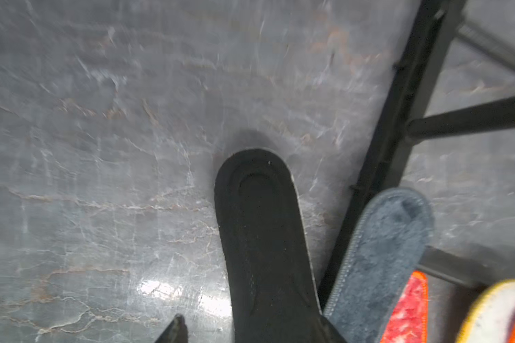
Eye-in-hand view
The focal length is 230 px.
(1) What about the pegged grey insole near (393, 228), within 9 inches of the jaw tips?
Solution: yes
(2) Suppose you drive the end effector forward by 7.8 inches. Would you still come up short of the black insole near (258, 214)?
Solution: no
(3) Estimate the left/right move needed to align the gripper with the black insole near (258, 214).
Solution: From here, 0.3 inches right.
